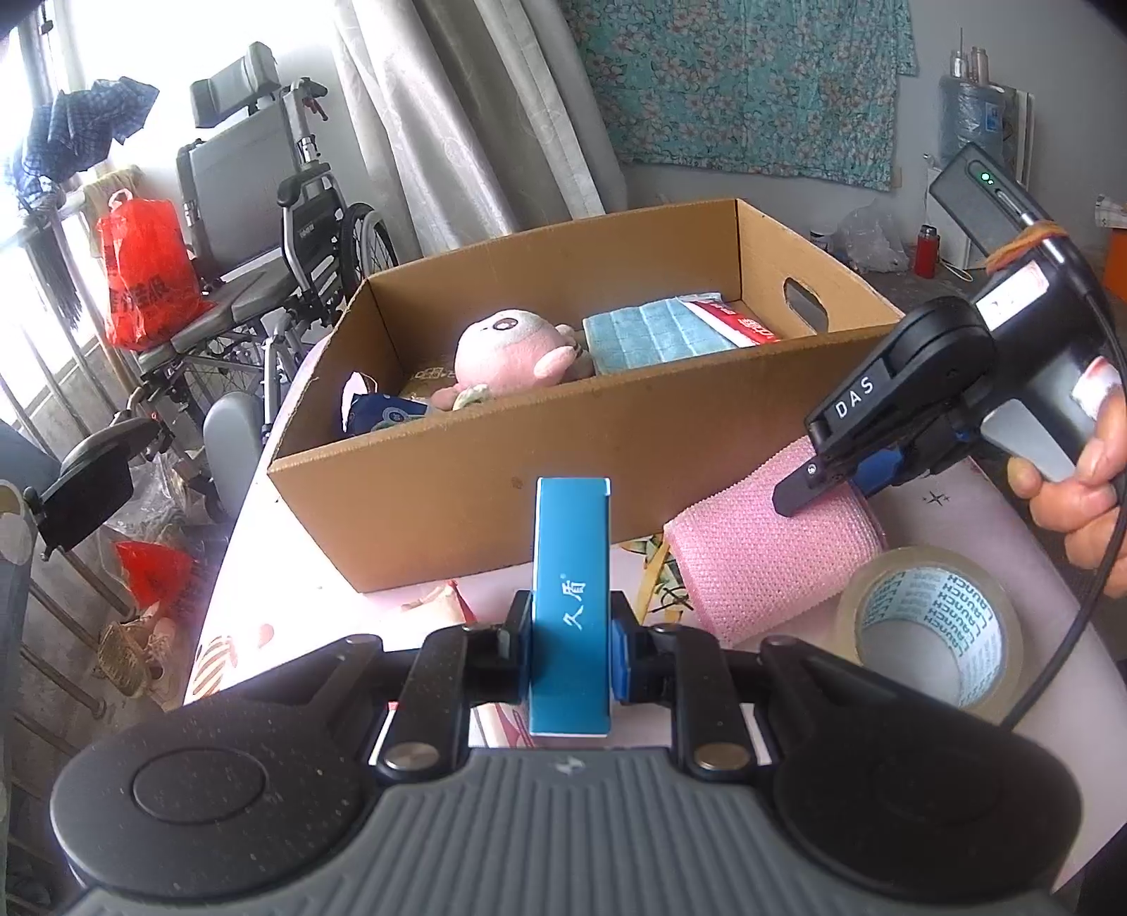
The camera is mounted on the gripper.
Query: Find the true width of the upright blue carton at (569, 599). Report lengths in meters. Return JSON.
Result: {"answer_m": 0.019}
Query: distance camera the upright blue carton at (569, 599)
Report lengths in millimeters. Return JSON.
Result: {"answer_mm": 126}
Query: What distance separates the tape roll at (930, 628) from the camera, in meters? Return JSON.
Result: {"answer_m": 0.229}
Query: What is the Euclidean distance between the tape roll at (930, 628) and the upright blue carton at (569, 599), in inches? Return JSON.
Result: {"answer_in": 9.1}
